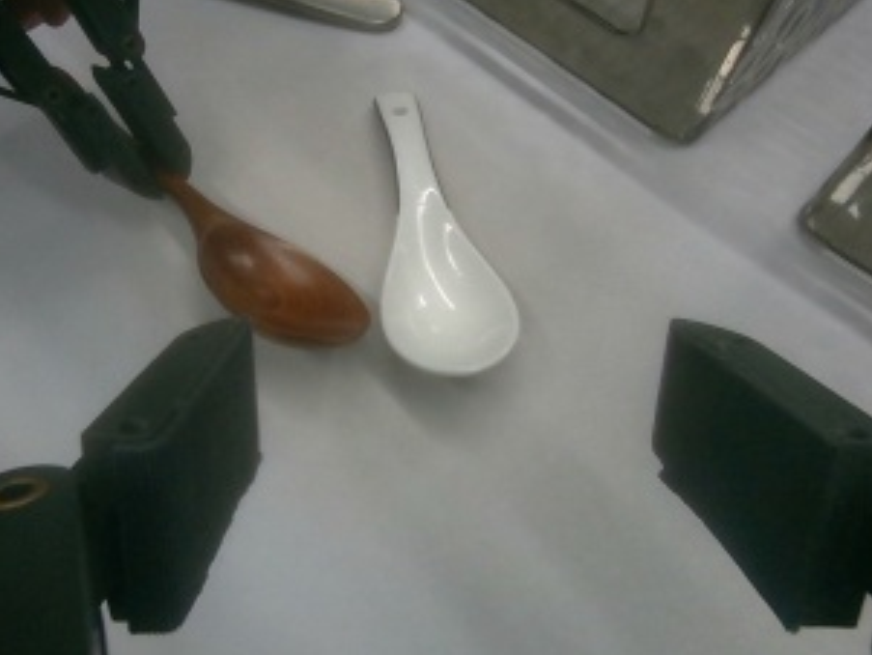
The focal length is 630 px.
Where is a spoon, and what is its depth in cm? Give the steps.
Location: (270, 282)
Edges: (226, 309), (272, 235)
Span in the image = sqrt((272 - 226)^2 + (309 - 235)^2) = 87 px
True span ≈ 2.8 cm
Distance from the camera = focal length * true span / span in the image = 630 * 2.8 / 87 = 20.3 cm
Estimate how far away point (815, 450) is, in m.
0.068
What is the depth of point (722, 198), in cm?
23.5
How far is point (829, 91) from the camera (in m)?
0.258
